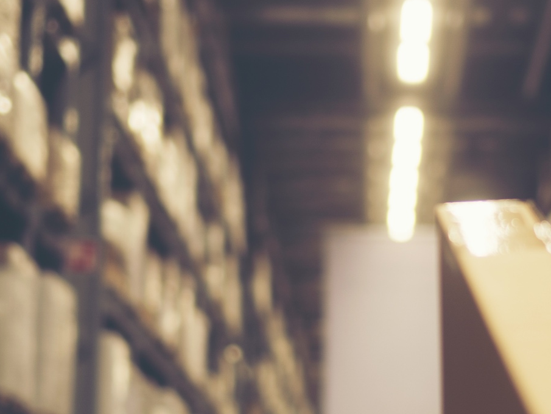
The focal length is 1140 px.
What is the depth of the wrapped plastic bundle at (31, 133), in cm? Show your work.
Opposite edges: (29, 76), (29, 173)
Physical size ≈ 34.5 cm
Size in pixels = 173 − 76 = 97 px
Depth = focal length × physical size / size in pixels = 1140 × 34.5 / 97 = 405.5 cm
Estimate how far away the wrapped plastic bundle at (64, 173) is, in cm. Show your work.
Opposite edges: (65, 134), (62, 209)
Physical size ≈ 30.3 cm
Size in pixels = √((65 − 62)² + (209 − 134)²) = 75 px
Depth = focal length × physical size / size in pixels = 1140 × 30.3 / 75 = 460.6 cm
